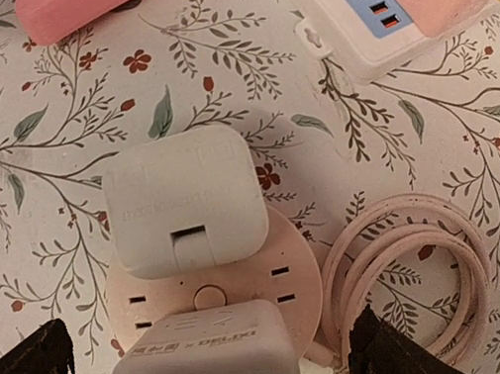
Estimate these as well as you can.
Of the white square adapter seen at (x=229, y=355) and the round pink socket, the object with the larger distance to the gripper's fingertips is the round pink socket.
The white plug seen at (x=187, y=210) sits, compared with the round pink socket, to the left in the photo.
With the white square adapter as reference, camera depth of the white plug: farther.
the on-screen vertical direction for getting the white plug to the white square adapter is down
